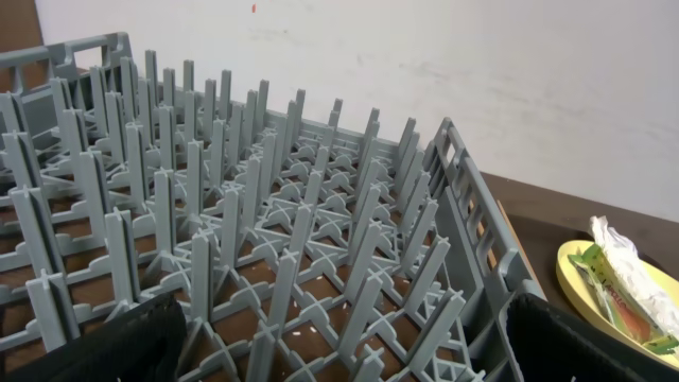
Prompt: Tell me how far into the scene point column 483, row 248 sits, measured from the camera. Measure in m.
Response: 0.298m

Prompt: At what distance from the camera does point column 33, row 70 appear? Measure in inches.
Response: 14.2in

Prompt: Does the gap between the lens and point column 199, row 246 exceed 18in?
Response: no

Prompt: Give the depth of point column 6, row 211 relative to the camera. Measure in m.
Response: 0.294m

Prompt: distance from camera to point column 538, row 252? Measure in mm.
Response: 435mm

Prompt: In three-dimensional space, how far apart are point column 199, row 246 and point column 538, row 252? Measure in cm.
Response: 40.8cm

